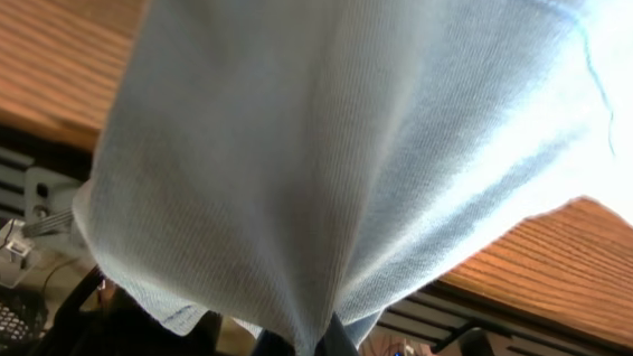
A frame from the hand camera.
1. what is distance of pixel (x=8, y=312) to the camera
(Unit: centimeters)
138.3 centimeters
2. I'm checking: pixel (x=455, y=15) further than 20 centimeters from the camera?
No
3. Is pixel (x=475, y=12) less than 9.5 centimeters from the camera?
No
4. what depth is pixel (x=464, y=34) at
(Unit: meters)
0.165 meters
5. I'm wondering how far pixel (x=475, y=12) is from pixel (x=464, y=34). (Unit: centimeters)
1.0 centimeters
